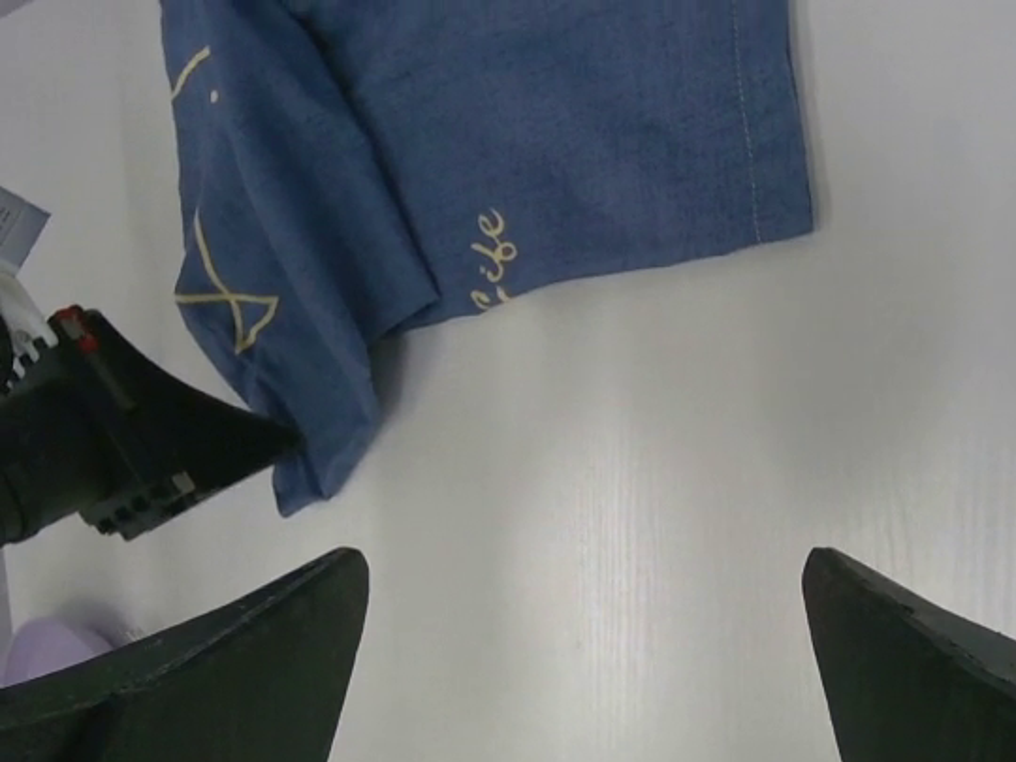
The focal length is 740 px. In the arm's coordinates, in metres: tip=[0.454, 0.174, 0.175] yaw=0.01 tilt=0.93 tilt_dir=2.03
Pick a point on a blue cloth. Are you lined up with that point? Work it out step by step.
Blue cloth: pixel (403, 164)
Where the gripper would land if lowered straight down: (782, 493)
Error right in the picture ≈ -0.180 m
Error up in the picture ≈ 0.144 m
Picture right, in the arm's axes = (cos(yaw), sin(yaw)) = (cos(0.01), sin(0.01)) = (1.000, 0.010)
Picture up, in the arm's axes = (-sin(yaw), cos(yaw)) = (-0.010, 1.000)
Move = error right × picture right + error up × picture up = -0.180 × (1.000, 0.010) + 0.144 × (-0.010, 1.000) = (-0.181, 0.142) m
New position = tip + move = (0.454, 0.174) + (-0.181, 0.142) = (0.273, 0.316) m
Distance to move = √((-0.181)² + 0.142²) = 0.230 m
Lined up (within 0.02 m)? 0.230 ≥ 0.02, so no
